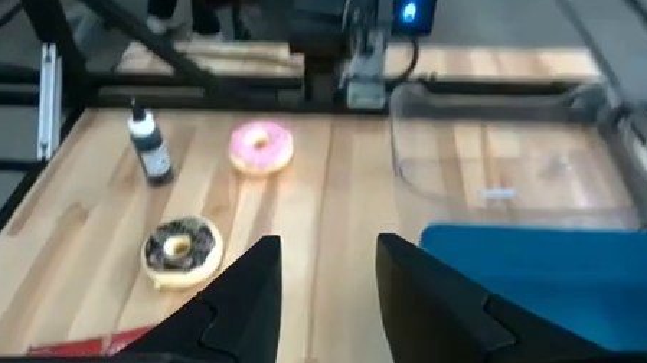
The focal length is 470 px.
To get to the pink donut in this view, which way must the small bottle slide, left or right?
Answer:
right
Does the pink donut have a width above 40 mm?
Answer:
yes
